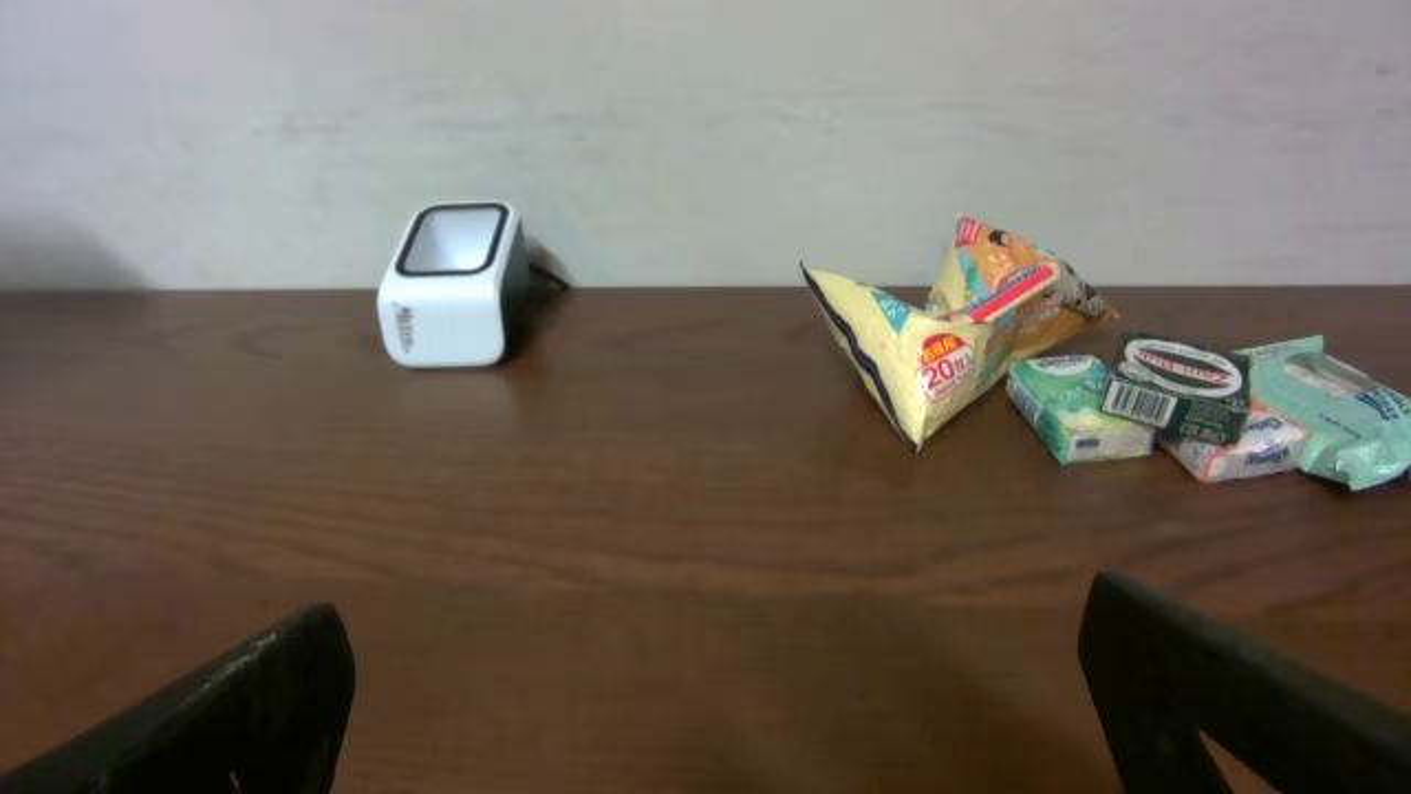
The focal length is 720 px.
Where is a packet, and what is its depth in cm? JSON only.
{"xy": [1054, 387], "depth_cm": 41.0}
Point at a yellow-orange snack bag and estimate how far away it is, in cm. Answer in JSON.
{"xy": [1010, 301], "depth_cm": 43.1}
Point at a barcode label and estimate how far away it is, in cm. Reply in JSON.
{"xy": [1138, 404], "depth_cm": 37.4}
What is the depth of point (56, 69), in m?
0.574
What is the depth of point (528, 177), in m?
0.576
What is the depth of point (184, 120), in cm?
58.3
